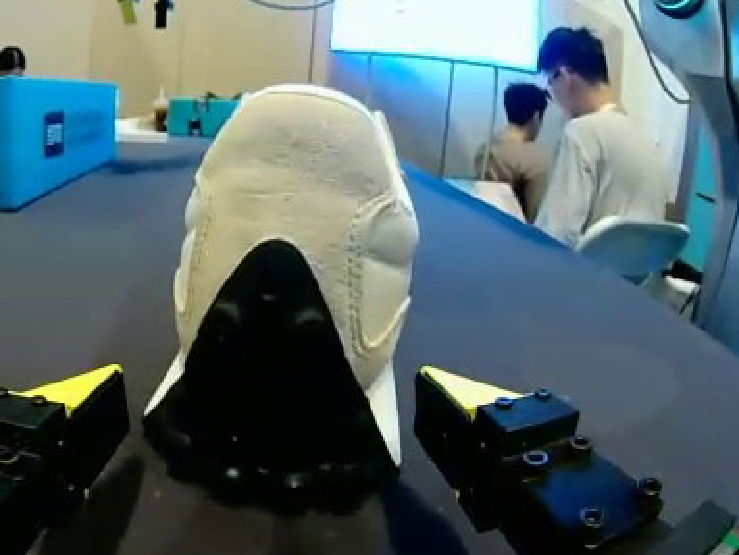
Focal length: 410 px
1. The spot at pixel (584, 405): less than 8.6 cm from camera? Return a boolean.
false
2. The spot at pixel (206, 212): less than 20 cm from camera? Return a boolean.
true
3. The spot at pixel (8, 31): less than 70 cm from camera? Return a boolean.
false
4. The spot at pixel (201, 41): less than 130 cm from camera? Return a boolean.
false
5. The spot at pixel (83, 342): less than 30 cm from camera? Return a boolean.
true
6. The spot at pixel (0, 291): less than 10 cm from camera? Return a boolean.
false
